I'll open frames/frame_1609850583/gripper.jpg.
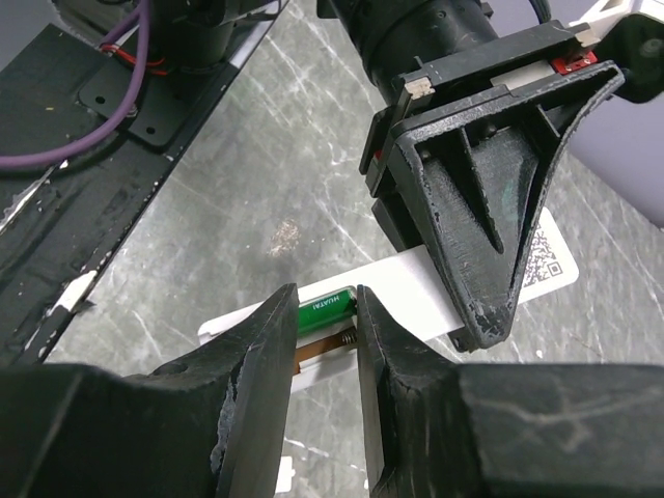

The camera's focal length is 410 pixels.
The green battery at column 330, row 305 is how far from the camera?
Its depth is about 15.0 cm.
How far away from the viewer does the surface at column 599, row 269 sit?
Maybe 57.1 cm.
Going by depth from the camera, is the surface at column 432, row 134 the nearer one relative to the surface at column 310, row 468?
Yes.
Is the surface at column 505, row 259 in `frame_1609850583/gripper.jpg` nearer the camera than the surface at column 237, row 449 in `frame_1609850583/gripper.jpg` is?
No.
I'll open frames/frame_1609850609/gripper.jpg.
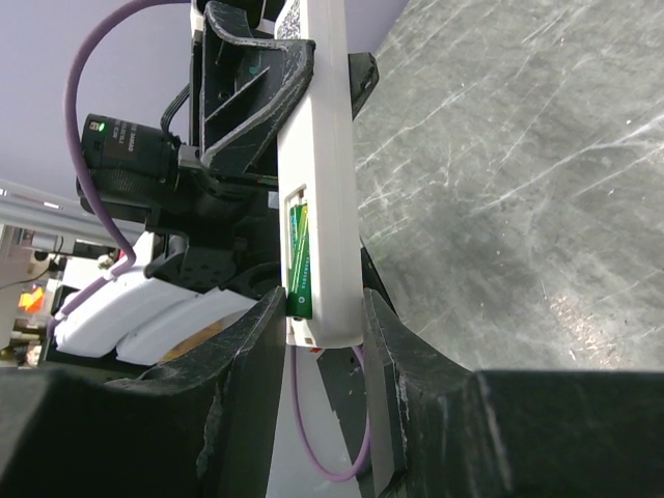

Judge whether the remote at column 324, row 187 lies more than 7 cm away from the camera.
Yes.
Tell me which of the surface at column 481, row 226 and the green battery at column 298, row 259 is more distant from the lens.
It would be the surface at column 481, row 226.
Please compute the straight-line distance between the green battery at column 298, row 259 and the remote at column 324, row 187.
Looks like 2.9 cm.
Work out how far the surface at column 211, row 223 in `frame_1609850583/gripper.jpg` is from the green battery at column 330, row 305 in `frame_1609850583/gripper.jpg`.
I get 21.0 cm.
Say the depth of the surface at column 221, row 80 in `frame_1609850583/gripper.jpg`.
It's 36.6 cm away.
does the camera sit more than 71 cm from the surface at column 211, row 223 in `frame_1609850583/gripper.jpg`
No.
